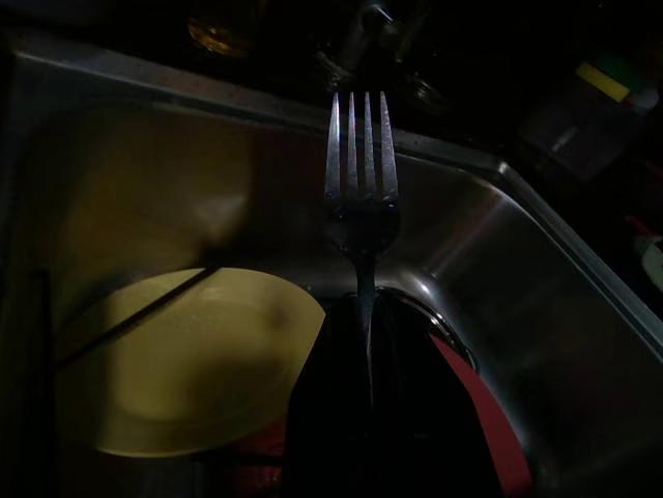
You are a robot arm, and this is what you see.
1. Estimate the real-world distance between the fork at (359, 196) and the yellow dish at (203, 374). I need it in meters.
Approximately 0.239 m
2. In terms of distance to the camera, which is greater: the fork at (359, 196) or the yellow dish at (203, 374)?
The yellow dish
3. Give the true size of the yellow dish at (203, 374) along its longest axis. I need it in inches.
Approximately 7.5 in
